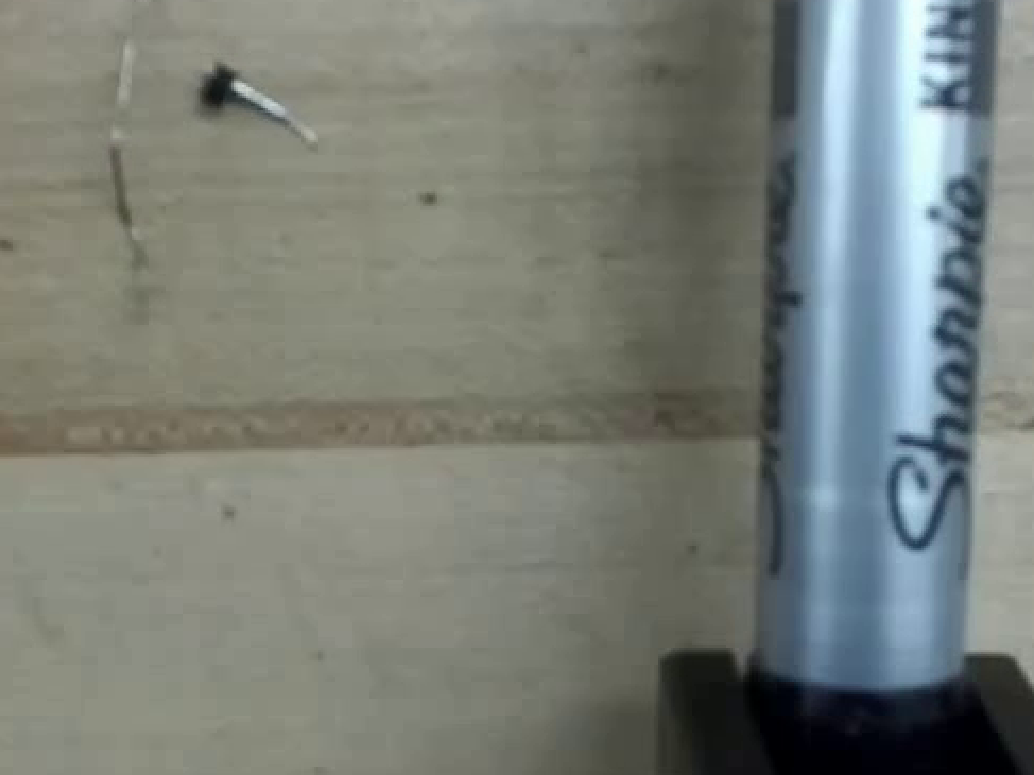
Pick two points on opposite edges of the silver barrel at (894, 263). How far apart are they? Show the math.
Physical size ~ 2.0 cm
Opposite edges: (770, 259), (982, 266)
Size in the image = sqrt((982 - 770)**2 + (266 - 259)**2) = 212 px
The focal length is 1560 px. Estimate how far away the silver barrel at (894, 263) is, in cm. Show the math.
Depth = focal length * physical size / size in the image = 1560 * 2.0 / 212 = 14.7 cm
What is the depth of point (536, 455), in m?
0.187
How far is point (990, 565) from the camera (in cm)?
19.6
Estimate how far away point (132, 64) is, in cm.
17.0
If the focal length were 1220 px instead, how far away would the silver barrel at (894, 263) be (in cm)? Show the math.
Depth = focal length * physical size / size in the image = 1220 * 2.0 / 212 = 11.5 cm
